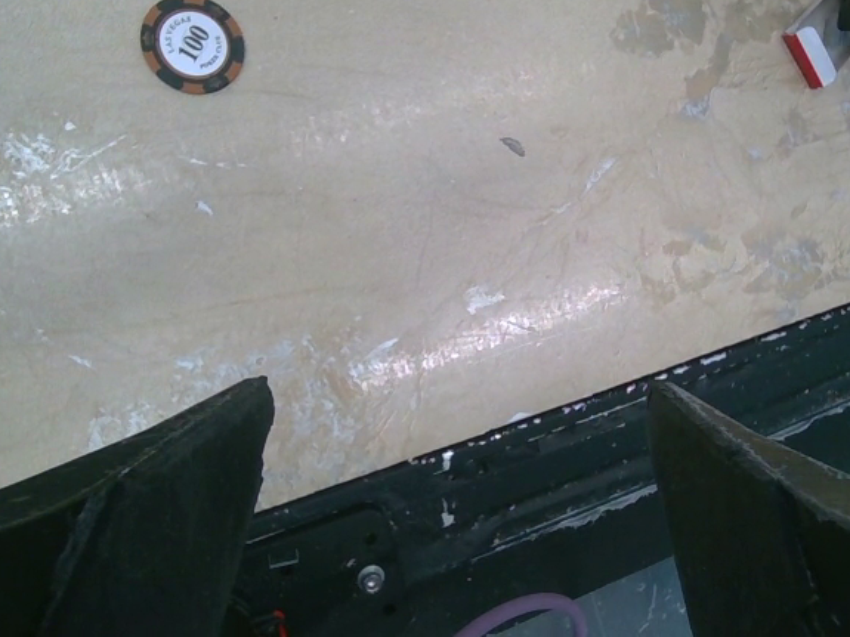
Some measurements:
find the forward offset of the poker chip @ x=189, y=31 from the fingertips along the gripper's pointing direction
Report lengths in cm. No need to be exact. 17 centimetres
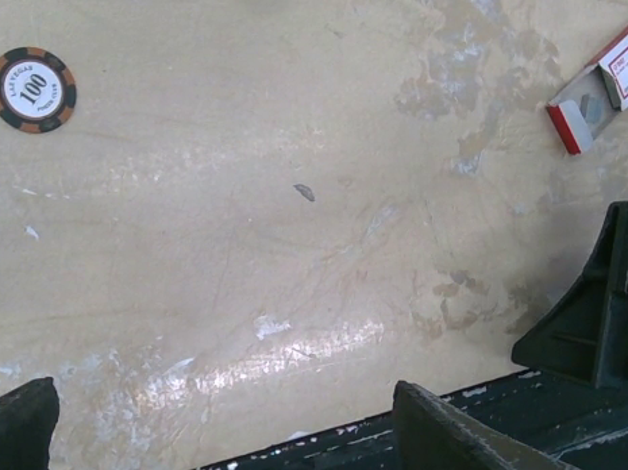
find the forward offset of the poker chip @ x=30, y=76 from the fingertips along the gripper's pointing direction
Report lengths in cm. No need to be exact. 18 centimetres
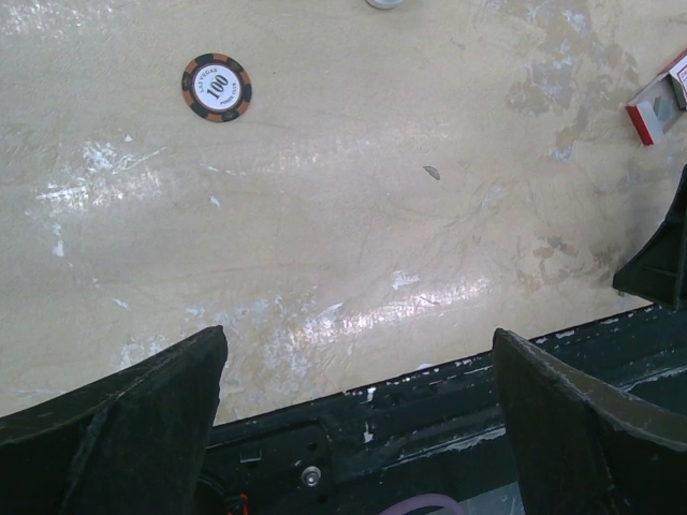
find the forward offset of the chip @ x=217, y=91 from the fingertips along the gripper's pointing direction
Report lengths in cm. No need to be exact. 18 centimetres
